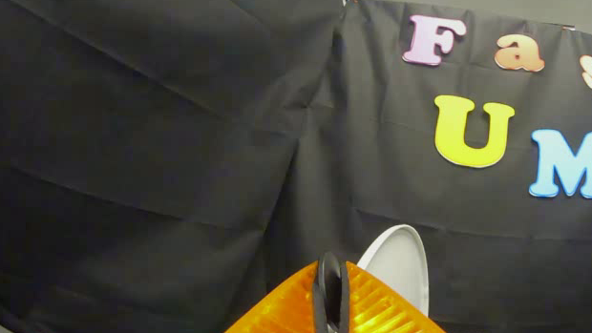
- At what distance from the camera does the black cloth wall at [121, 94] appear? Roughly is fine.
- ~0.61 m
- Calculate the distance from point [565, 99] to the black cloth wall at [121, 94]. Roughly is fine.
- ~1.45 m
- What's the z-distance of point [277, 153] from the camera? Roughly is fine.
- ~1.00 m
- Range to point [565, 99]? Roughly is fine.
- ~0.85 m
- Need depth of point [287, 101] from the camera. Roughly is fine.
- ~1.03 m
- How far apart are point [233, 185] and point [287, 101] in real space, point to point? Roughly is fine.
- ~0.38 m
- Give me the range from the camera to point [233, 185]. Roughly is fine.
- ~0.88 m
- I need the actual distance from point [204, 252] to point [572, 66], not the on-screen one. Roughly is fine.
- ~1.58 m
